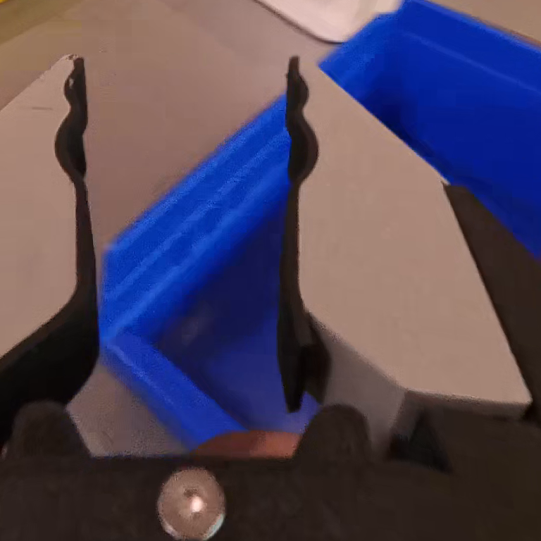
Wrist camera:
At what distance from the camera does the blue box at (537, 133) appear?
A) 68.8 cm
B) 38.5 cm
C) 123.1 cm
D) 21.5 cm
B
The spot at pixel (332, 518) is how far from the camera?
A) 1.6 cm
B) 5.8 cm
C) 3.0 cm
B
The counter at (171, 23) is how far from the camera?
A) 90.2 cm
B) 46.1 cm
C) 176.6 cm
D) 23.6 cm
B
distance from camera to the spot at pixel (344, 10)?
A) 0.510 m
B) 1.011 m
A
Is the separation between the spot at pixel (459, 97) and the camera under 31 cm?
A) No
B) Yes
A
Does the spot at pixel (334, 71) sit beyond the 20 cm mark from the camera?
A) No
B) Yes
B
